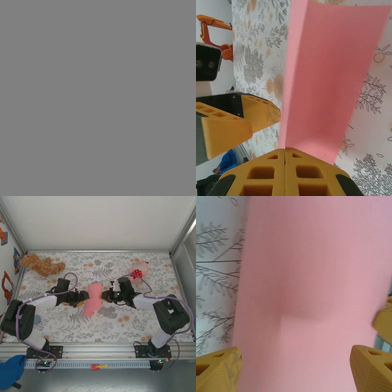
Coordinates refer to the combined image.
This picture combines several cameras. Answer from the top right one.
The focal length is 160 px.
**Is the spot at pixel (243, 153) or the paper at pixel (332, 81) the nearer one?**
The paper at pixel (332, 81)

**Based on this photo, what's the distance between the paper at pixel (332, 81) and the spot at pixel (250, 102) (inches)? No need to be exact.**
4 in

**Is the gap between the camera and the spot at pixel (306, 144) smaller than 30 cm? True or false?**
True

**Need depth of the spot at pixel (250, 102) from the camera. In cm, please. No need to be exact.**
22 cm

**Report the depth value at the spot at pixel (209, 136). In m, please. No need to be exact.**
0.12 m

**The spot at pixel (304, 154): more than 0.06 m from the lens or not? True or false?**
True

